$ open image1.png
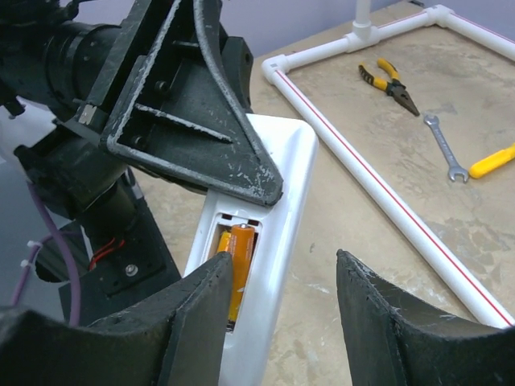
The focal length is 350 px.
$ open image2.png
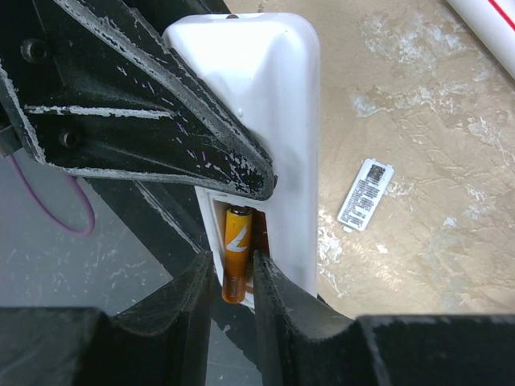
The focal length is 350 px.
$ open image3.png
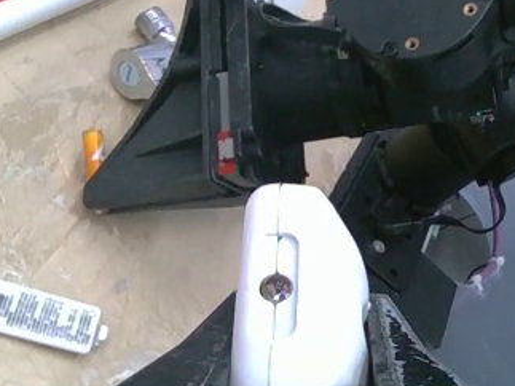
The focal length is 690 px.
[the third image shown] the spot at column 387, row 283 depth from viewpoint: 46.0 cm.
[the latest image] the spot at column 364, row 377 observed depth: 10.1 cm.
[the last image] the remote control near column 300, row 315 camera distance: 10.2 cm.
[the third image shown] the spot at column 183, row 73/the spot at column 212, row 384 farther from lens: The spot at column 183, row 73.
